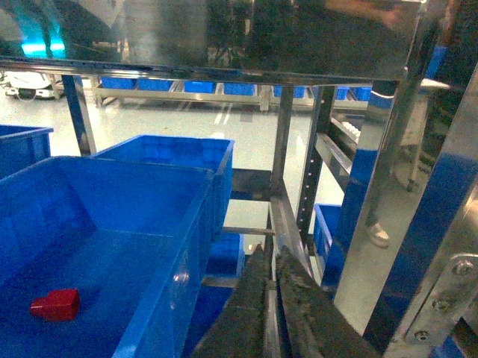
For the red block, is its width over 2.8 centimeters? yes
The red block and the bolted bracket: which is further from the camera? the red block
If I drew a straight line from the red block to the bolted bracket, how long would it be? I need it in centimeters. 48.1 centimeters
